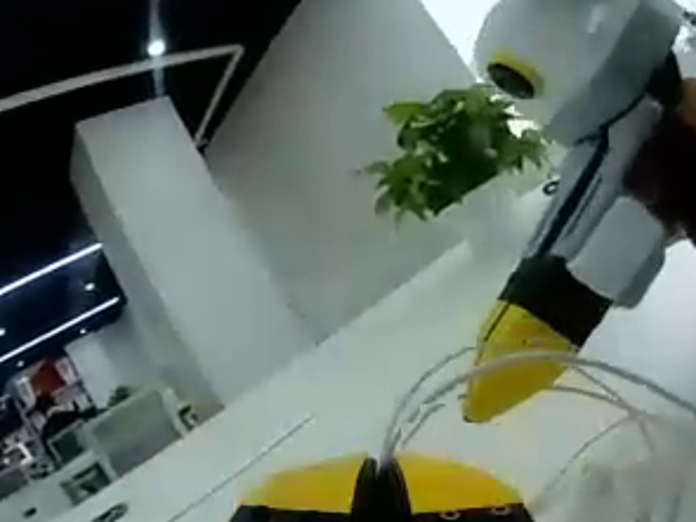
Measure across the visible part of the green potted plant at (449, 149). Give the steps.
True size ≈ 19.3 cm
Edges: (427, 102), (470, 192)
Size in pixels = √((470 - 427)² + (192 - 102)²) = 100 px
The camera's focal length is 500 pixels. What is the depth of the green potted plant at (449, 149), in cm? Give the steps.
Distance = focal length · true size / size in pixels = 500 · 19.3 / 100 = 96.5 cm
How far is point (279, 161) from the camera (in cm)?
376.6
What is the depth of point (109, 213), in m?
2.728
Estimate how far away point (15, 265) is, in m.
3.885
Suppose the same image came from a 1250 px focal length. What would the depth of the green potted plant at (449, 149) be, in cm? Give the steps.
Distance = focal length · true size / size in pixels = 1250 · 19.3 / 100 = 241.2 cm
